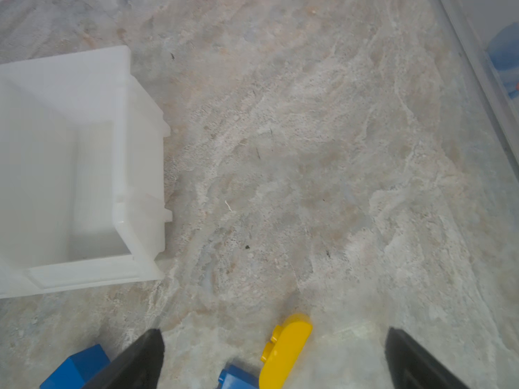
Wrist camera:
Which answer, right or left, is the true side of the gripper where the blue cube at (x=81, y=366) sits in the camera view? Left
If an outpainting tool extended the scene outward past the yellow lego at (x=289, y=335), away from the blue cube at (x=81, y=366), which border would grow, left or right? Right
